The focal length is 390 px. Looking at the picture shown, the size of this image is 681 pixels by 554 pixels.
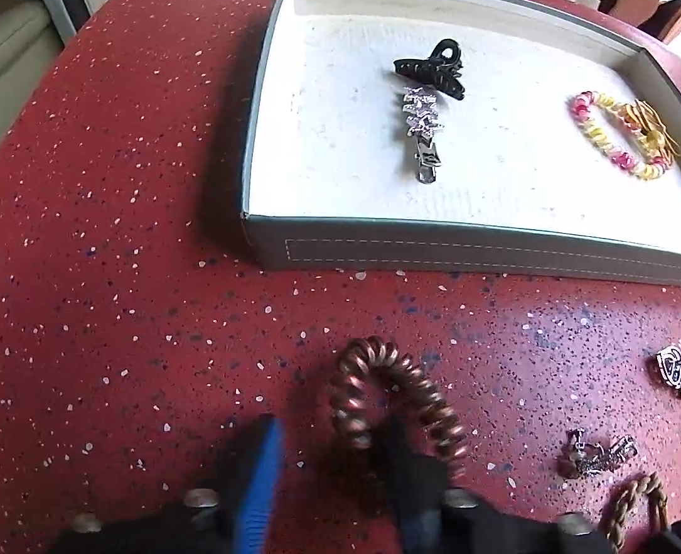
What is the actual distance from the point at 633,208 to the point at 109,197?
269mm

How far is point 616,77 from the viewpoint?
0.742ft

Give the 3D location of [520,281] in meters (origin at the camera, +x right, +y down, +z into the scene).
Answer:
(0.074, 0.000, 0.147)

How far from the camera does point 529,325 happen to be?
0.456 feet

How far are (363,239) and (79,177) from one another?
160mm

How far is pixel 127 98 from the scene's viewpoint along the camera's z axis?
0.196 m

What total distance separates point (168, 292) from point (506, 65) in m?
0.234

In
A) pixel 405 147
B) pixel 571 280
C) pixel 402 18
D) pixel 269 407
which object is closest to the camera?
pixel 269 407

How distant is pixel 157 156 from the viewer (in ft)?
0.564

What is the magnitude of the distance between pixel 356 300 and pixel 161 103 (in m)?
0.162

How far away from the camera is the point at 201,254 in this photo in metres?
0.148

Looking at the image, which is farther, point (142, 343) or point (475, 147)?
point (475, 147)

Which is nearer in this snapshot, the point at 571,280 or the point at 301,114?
the point at 571,280

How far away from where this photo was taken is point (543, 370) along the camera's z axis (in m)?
0.131

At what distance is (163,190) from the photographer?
163 millimetres

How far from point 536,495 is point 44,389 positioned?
20.2 cm

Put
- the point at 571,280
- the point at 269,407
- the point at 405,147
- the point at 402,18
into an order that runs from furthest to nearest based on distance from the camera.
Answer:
the point at 402,18 > the point at 405,147 > the point at 571,280 > the point at 269,407

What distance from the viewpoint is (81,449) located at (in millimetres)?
114

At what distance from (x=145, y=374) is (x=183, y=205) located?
0.244 ft

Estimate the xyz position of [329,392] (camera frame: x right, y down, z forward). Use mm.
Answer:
(-4, 39, 127)

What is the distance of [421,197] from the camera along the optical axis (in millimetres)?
158

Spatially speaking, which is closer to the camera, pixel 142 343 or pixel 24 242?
pixel 142 343

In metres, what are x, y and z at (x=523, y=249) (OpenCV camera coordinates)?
(0.064, -0.011, 0.125)
